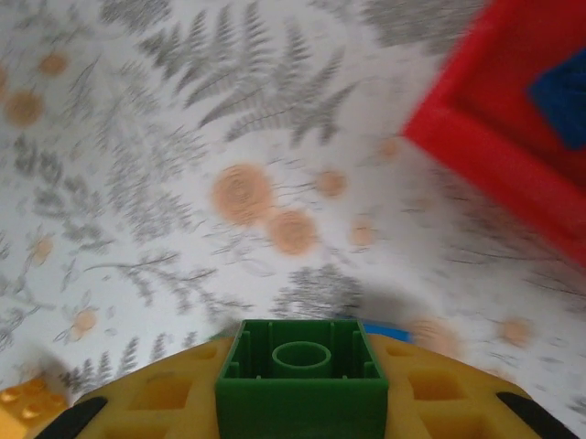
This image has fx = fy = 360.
Tell me the distance between the camera and point (326, 129). (Unit: millimeters) Roughly is fine. Just the number.
235
Tell me the distance between the camera and point (512, 187). (Unit: millimeters) Roughly is fine. Just the number.
184
Tell me the distance between the camera and point (483, 211). (Unit: millimeters) Roughly is fine. Just the number.
218
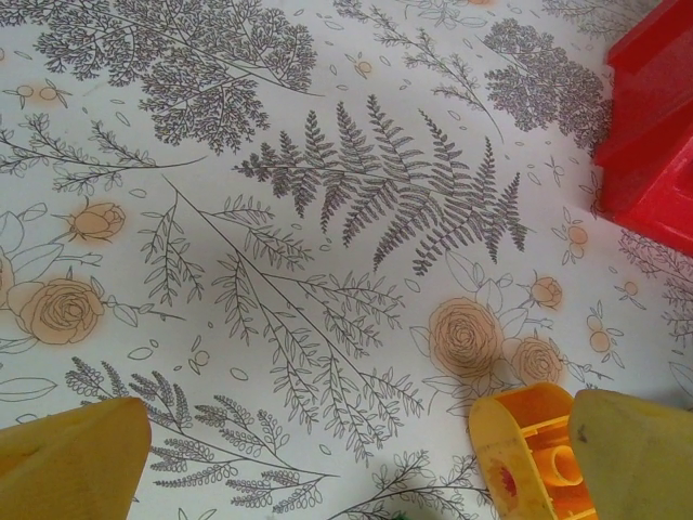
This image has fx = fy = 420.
Tell me the distance between the camera and point (224, 231). (Unit: millimeters) Roughly is fine. Just the number.
193
Tell me the distance between the camera and point (366, 358). (Unit: millimeters) Roughly is fine. Just the number.
191
Tell me the distance between the camera and point (650, 321). (Unit: millimeters) Roughly is fine. Just the number.
238
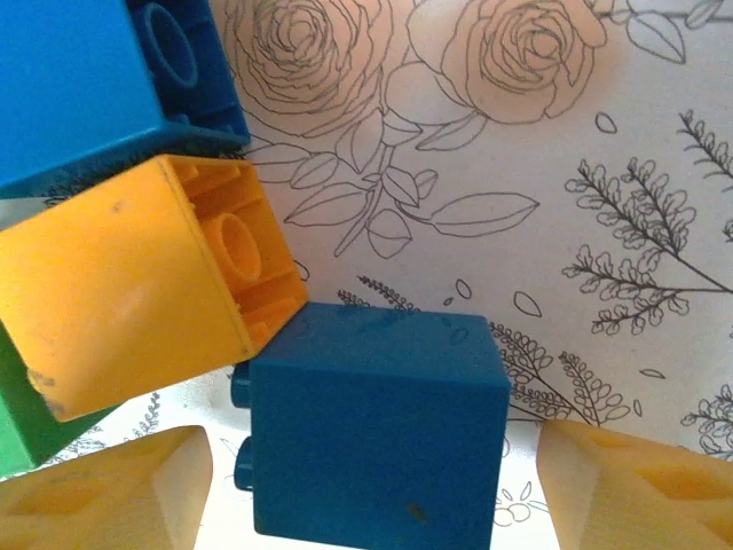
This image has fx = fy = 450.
Tell me the distance between the camera and point (512, 26). (Unit: millimeters) Roughly is fine. Just the number.
80
Tell me the distance between the camera and point (284, 312). (Unit: millimeters) Roughly is fine. Just the number.
85
Tell me the distance between the camera and point (276, 40). (Unit: millimeters) Roughly is fine. Just the number.
86
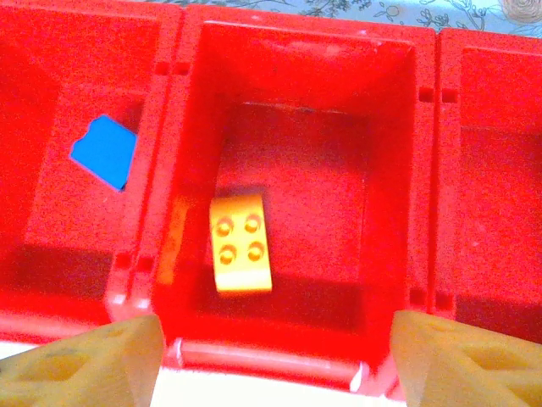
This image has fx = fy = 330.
Tell me the distance between the camera and point (185, 384). (Unit: millimeters) Roughly is fine. Just the number.
202
Tell me the distance between the camera and point (308, 278). (Unit: millimeters) Roughly is fine. Just the number.
207
Tell me the distance between the camera and point (229, 282). (Unit: millimeters) Roughly is fine. Just the number.
189
